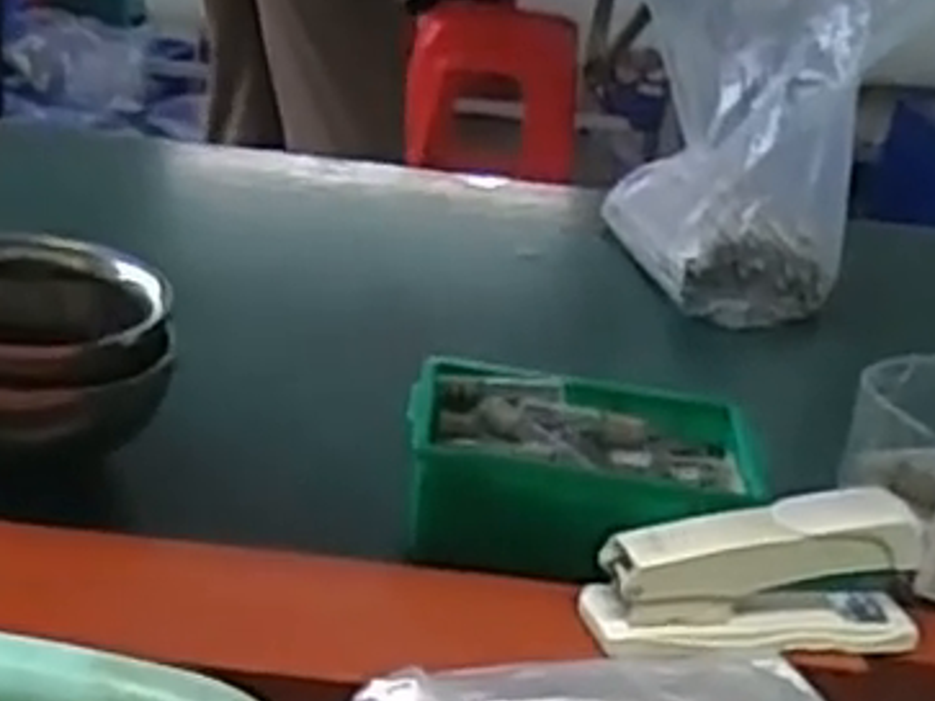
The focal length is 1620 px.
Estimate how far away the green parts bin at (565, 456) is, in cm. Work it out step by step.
Edges: (410, 449), (764, 497)
Actual size: about 15.5 cm
Apparent size = sqrt((764 - 410)^2 + (497 - 449)^2) = 357 px
Depth = focal length * actual size / apparent size = 1620 * 15.5 / 357 = 70.3 cm
